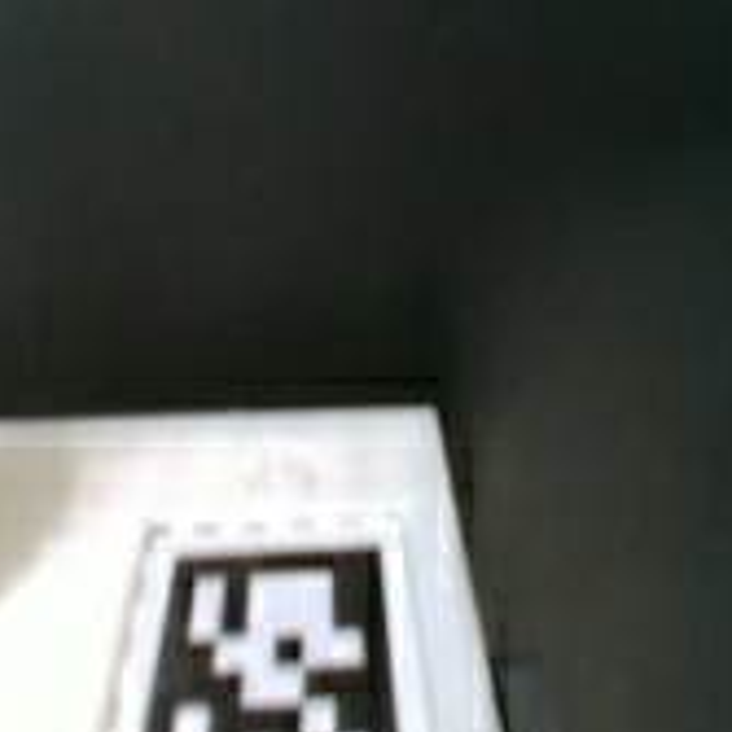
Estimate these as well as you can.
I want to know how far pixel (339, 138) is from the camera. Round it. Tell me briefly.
Close to 9cm.
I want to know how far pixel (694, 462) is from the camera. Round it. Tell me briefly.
Close to 10cm.
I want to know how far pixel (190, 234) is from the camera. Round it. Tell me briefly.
Close to 9cm.
